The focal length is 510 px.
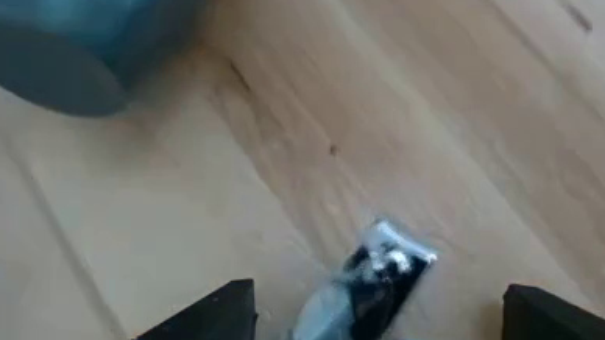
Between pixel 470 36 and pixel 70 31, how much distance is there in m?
0.094

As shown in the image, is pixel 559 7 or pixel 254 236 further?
pixel 559 7

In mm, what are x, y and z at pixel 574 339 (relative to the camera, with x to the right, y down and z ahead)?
(42, 26, 74)

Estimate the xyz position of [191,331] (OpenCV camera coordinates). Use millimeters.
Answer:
(-17, 25, 78)

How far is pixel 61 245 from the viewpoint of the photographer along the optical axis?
0.379 ft

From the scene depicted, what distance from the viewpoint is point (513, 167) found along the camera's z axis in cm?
12.0

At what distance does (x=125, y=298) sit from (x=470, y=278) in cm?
7.6

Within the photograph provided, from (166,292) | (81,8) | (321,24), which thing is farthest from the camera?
(321,24)

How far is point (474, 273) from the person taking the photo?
111 mm

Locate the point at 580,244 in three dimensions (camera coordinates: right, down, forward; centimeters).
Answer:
(6.4, 1.7, 11.3)

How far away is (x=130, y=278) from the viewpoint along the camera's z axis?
0.369ft

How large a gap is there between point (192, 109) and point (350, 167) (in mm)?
41

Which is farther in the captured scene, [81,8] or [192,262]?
[192,262]

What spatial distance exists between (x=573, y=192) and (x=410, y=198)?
0.039 metres

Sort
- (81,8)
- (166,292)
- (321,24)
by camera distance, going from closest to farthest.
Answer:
1. (81,8)
2. (166,292)
3. (321,24)

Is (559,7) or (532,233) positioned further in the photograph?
(559,7)

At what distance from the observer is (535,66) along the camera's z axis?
12.9 cm

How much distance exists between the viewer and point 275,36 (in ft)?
0.439

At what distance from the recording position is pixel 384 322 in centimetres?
10.1

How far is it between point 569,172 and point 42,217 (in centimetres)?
12.4

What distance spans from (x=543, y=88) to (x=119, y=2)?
0.099 m

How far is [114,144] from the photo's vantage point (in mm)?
124

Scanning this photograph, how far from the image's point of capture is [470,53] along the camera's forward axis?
131 mm
